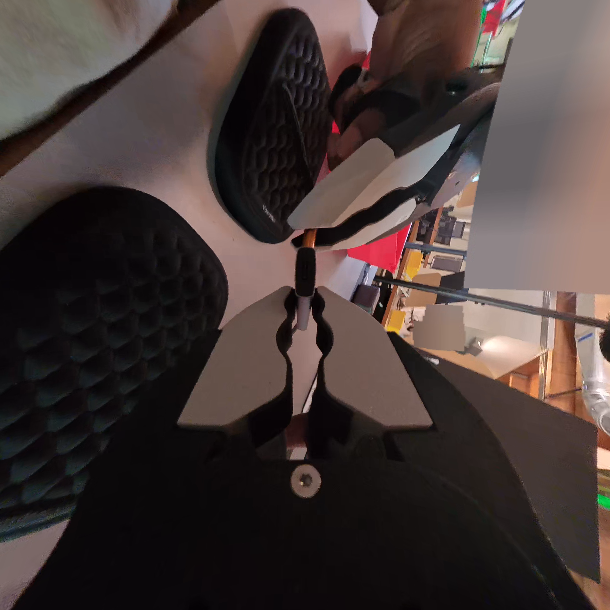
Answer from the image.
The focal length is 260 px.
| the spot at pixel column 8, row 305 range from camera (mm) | 102 |
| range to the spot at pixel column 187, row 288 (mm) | 174 |
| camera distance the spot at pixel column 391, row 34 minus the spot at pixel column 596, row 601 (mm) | -2421 |
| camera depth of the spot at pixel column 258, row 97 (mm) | 187 |
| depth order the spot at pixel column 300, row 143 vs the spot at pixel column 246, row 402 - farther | spot at pixel column 300, row 143 |
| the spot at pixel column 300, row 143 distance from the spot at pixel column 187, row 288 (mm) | 176 |
